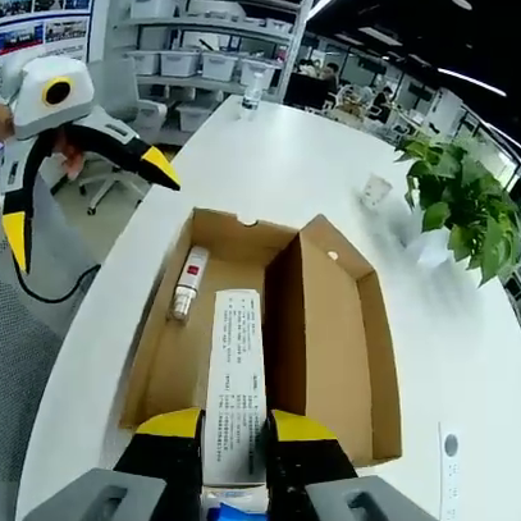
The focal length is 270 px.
Question: Give me the width of the white printed pack, please. In millimetres, please. A rough figure will do. Tell me briefly.
Answer: In reality, the white printed pack is 26mm wide.

Question: How far from the open shoe box seen at x=327, y=339 is the white printed pack seen at x=236, y=384? In millimetres, please. A rough figure will do. Use a full sentence.
Answer: A straight line from the white printed pack to the open shoe box would be 194mm long.

Question: Pick the farther one: the white printed pack or the open shoe box. Use a full sentence.
Answer: Measured from the camera, the farther of the white printed pack and the open shoe box is the open shoe box.

